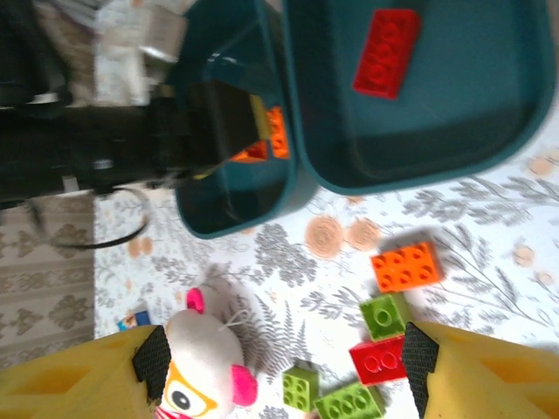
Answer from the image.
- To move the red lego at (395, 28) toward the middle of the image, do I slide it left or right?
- Left.
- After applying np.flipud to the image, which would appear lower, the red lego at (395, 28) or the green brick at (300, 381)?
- The red lego.
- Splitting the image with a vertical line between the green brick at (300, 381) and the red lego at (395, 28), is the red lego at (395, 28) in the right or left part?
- Right.
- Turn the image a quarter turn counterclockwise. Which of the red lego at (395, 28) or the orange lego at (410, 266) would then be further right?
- The orange lego.
